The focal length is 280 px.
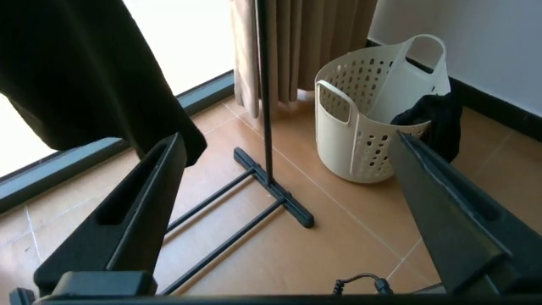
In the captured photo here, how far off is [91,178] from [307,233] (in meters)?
0.929

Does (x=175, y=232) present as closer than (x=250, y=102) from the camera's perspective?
Yes

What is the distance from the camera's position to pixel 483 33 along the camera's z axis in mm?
1090

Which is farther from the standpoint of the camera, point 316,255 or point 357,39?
point 357,39

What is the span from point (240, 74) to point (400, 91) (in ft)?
2.137

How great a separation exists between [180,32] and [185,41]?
3.9 cm

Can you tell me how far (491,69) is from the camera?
1.122 meters

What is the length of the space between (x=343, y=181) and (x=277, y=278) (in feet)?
1.387

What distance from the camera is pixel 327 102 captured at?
94.6cm

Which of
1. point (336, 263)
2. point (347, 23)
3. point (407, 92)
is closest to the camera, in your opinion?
point (336, 263)

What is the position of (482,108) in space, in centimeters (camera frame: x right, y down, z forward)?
(93.1, -19.1, 118.4)

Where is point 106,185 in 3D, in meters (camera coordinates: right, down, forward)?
(-0.668, 0.137, 1.128)

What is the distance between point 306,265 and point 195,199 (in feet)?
1.575

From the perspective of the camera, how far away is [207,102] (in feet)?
4.448

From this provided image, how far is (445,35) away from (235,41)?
0.927 meters

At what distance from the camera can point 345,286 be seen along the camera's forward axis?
30.60 inches

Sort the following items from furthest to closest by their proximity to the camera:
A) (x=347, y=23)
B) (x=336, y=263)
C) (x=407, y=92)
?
1. (x=347, y=23)
2. (x=407, y=92)
3. (x=336, y=263)

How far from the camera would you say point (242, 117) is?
134.4cm

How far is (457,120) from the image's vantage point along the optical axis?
775 millimetres

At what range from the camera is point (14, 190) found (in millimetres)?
1058

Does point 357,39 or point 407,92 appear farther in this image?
point 357,39

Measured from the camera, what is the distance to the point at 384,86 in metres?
1.047

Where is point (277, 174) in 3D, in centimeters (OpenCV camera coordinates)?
(3.5, 8.4, 108.6)
